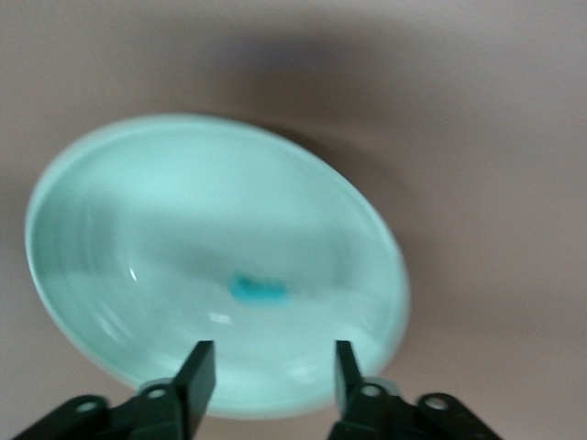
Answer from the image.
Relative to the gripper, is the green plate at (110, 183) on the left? yes
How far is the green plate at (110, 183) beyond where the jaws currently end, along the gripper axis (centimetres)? I'd say 1.9 centimetres.
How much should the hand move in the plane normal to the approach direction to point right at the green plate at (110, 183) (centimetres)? Shift 8.2 centimetres to the left and 8.1 centimetres up.
